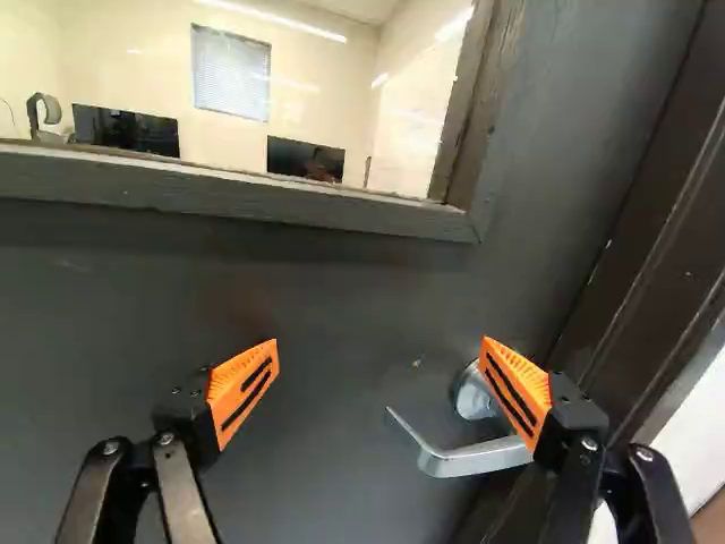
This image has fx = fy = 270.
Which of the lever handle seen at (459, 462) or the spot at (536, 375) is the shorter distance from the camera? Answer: The closer one is the spot at (536, 375).
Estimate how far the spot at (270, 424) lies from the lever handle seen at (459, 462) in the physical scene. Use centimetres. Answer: 15.0 centimetres
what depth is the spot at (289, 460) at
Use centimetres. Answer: The depth is 24.3 centimetres.
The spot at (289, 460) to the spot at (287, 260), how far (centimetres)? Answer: 18.8 centimetres
